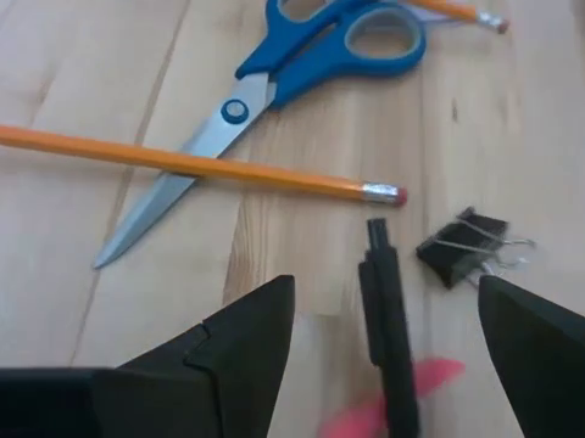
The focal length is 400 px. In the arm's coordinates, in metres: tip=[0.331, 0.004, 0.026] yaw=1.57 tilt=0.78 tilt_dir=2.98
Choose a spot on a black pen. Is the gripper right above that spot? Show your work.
Black pen: pixel (384, 319)
Spot straight below the gripper: (382, 292)
Gap right in the image ≈ 0.001 m
Gap up in the image ≈ -0.007 m
Image right, in the arm's axes = (cos(yaw), sin(yaw)) = (cos(1.57), sin(1.57)) = (0.001, 1.000)
Image up, in the arm's axes = (-sin(yaw), cos(yaw)) = (-1.000, 0.001)
Move = gap right × image right + gap up × image up = 0.001 × (0.001, 1.000) + (-0.007) × (-1.000, 0.001) = (0.007, 0.001) m
New position = tip + move = (0.331, 0.004) + (0.007, 0.001) = (0.338, 0.005) m
Distance to move = √(0.007² + 0.001²) = 0.007 m
Lined up (within 0.02 m)? 0.007 < 0.02, so yes
